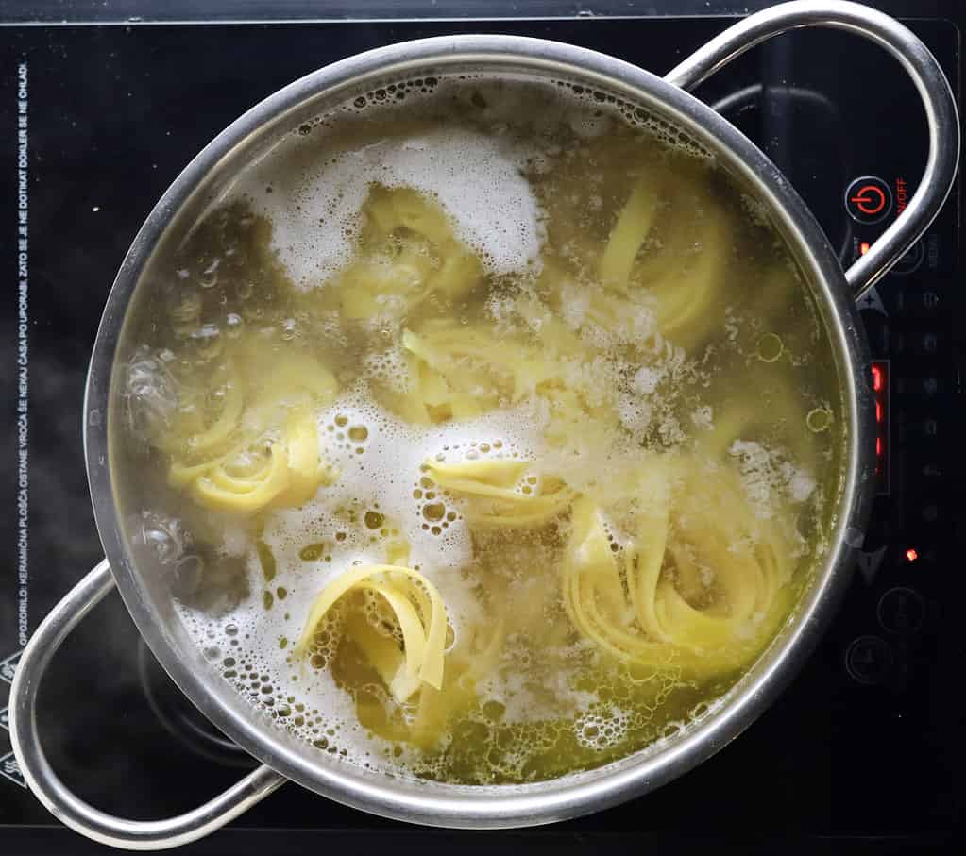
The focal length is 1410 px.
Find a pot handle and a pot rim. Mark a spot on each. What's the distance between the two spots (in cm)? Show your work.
Pot handle: at (50, 779), depth ≈ 44.3 cm
Pot rim: at (745, 689), depth ≈ 44.1 cm
Gap in the image plane ≈ 21.9 cm
Depth gap = 44.3 - 44.1 = 0.2 cm
Straight-line distance = √(gap in the image plane² + depth gap²) = √(21.9² + 0.2²) = 21.9 cm
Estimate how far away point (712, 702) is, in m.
0.45
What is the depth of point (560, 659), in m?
0.45
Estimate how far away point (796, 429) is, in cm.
44.7
